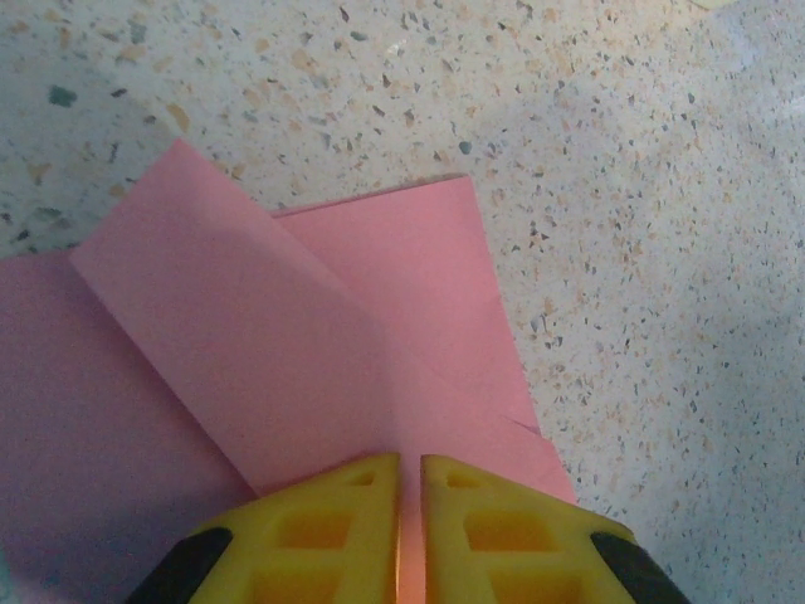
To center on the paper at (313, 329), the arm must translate left.
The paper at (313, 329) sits 8.4 cm from the camera.
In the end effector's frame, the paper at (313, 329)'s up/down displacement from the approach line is 3.0 cm up.
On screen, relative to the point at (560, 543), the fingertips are higher.
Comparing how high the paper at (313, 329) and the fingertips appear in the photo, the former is higher.
